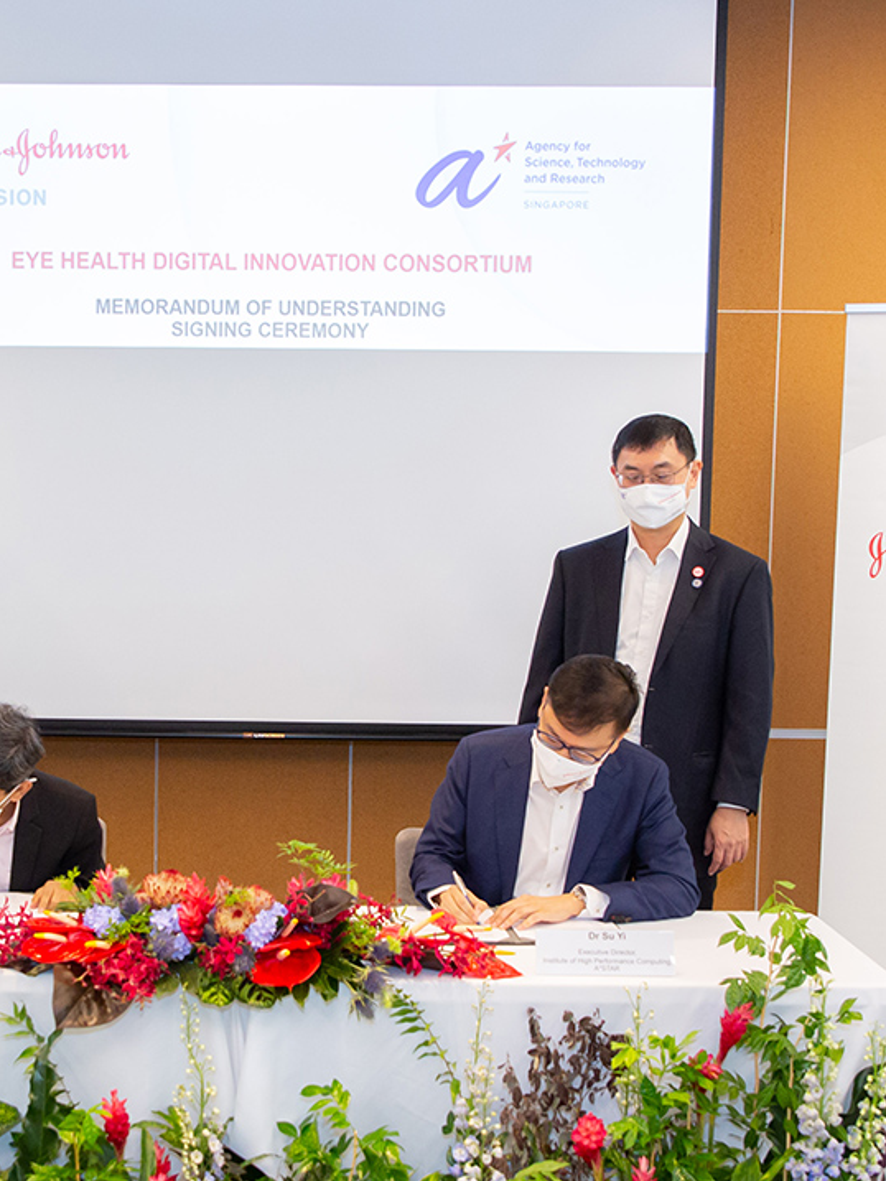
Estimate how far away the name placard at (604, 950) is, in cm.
214.5
